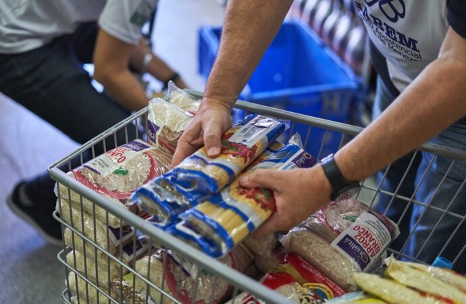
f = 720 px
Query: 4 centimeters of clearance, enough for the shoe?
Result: no
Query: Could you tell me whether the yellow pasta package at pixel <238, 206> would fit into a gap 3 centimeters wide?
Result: no
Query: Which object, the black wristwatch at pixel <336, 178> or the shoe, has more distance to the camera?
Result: the shoe
